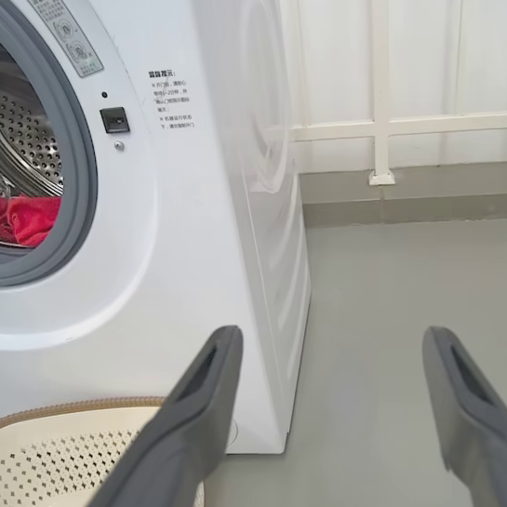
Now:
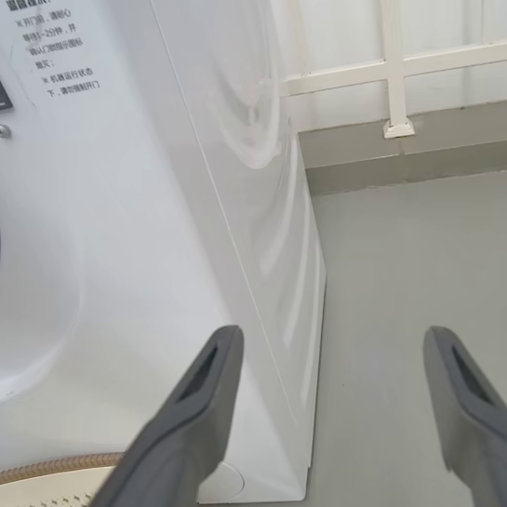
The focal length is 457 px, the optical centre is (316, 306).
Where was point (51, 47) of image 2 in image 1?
[169, 100]
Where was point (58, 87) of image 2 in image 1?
[168, 124]
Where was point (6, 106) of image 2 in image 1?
[125, 130]
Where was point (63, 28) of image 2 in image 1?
[179, 90]
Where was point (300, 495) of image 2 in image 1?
[280, 449]
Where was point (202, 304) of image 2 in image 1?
[231, 275]
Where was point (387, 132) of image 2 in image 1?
[371, 180]
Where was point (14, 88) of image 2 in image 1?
[136, 121]
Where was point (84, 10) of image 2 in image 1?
[194, 81]
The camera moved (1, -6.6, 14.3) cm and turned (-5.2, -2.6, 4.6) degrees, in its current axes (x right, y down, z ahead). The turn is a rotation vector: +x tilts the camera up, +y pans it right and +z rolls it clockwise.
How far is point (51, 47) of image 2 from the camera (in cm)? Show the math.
Match in image 1: (169, 100)
Lens distortion: too large to triangulate
Depth ≈ 21.7 cm
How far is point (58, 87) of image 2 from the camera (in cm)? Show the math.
Match in image 1: (168, 124)
Lens distortion: small
Without the rotation = (168, 124) rotated by (5.2, 2.6, -4.6) degrees = (169, 89)
Disparity in x = 169 − 58 = 111 px
Pixels from centre = 169 − 316 = -147 px
Depth = (focal length × move right − pixels from centre × move ahead) ÷ disparity = (457 × 1 − (-147) × 14.3) ÷ 111 = (457 − (-2102.1)) ÷ 111 = 2559.1 ÷ 111 = 23.1 cm
